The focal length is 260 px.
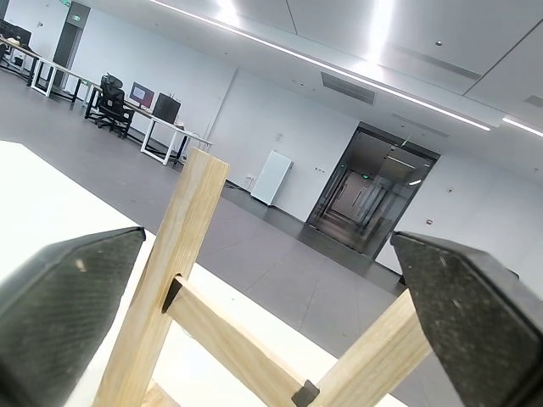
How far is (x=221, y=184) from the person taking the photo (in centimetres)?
19.9

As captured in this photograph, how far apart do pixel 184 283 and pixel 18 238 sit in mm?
332

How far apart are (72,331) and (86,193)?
2.114ft

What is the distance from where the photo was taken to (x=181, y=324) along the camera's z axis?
179mm

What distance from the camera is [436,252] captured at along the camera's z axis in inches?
2.73

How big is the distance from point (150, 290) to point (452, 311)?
17.1cm

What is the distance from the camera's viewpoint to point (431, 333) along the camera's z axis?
0.072 metres

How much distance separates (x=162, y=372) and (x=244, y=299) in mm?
219

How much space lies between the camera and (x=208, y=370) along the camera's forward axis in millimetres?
303

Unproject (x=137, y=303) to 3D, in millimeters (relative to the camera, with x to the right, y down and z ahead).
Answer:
(-90, 58, 176)

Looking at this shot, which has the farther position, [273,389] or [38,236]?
[38,236]

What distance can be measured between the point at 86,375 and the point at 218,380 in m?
0.132

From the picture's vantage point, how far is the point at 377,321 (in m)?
0.155

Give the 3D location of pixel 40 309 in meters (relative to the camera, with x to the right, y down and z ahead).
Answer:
(-0.044, 0.017, 0.049)

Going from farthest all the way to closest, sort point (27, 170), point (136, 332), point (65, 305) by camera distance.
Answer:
point (27, 170) → point (136, 332) → point (65, 305)

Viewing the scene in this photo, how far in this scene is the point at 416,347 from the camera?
12.6 centimetres

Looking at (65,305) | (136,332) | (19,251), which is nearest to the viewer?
(65,305)

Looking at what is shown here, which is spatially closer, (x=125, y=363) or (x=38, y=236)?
(x=125, y=363)

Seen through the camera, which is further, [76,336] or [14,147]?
[14,147]

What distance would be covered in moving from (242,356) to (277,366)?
0.077ft

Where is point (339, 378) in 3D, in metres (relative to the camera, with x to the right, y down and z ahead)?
(0.037, 0.086, 0.139)

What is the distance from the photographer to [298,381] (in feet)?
0.500

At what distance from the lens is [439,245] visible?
6.9cm
